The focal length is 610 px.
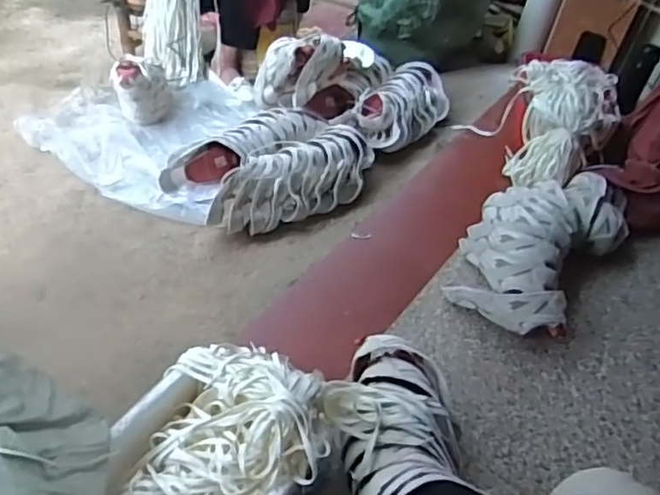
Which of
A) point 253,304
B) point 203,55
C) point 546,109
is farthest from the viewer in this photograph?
point 203,55

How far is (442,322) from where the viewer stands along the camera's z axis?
4.098 feet

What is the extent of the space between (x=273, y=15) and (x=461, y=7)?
2.159ft

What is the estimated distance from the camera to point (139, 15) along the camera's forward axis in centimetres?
206.3

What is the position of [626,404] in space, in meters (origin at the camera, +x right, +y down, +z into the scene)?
(0.555, 0.293, 1.153)

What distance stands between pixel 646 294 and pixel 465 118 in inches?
35.44

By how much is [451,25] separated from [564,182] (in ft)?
2.75

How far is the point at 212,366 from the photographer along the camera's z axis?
3.046 feet

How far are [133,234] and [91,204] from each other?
172 millimetres

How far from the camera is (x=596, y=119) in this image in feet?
5.06

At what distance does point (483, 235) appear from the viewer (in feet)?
4.47

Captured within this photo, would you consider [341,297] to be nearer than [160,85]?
Yes

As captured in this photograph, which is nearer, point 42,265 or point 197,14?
point 42,265

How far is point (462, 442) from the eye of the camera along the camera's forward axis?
107.3 cm

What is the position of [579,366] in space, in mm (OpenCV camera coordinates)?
(484, 232, 1194)

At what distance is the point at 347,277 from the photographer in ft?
4.35

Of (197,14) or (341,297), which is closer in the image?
(341,297)

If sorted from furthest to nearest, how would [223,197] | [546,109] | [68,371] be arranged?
[546,109] → [223,197] → [68,371]

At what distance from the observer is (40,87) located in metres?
2.00

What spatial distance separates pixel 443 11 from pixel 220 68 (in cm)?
76.2

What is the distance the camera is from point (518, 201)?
137.3 cm

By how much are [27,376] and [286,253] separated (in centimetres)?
63.5

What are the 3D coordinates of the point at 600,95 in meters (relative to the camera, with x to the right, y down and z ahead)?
(0.718, -0.404, 1.632)
